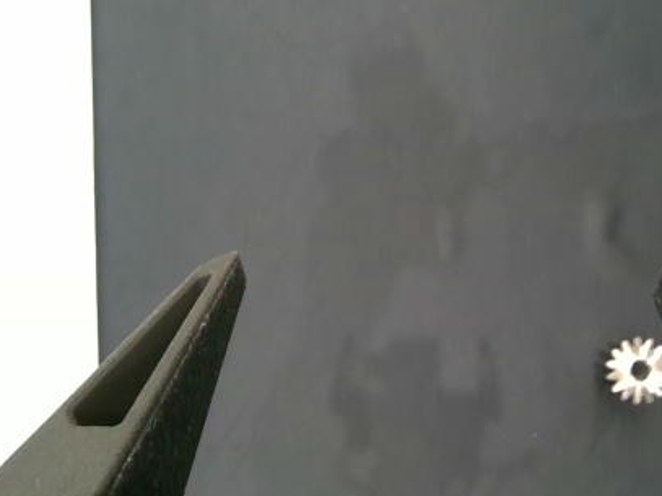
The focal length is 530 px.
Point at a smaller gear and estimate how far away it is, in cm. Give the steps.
Position in the image: (640, 371)
Edges: (639, 337), (639, 404)
Apparent span = 404 - 337 = 67 px
Real span ≈ 5.3 cm
Distance from the camera = focal length * real span / apparent span = 530 * 5.3 / 67 = 41.9 cm
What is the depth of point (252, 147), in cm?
44.6
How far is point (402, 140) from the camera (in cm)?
44.6
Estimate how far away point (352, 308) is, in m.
0.438
